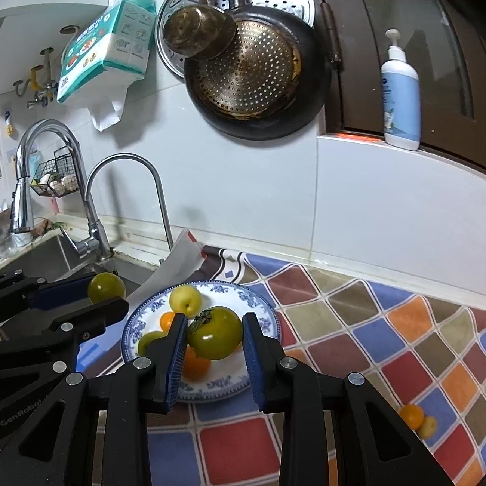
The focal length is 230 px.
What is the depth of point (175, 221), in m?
0.496
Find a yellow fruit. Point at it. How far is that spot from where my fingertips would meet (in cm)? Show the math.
Where the fingertips would meet: at (216, 320), depth ≈ 12.9 cm
Yellow fruit: at (185, 297), depth ≈ 31.8 cm
Forward = object depth - fingertip depth = 31.8 - 12.9 = 18.9 cm
Right of the fingertips ≈ -4.2 cm
Down from the fingertips ≈ 2.0 cm
Straight-line distance = √(forward² + right² + down²) = √(18.9² + (-4.2)² + 2.0²) = 19.5 cm
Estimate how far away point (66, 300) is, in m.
0.138
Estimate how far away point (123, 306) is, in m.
0.141
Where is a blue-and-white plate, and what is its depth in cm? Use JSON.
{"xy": [226, 377], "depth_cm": 23.8}
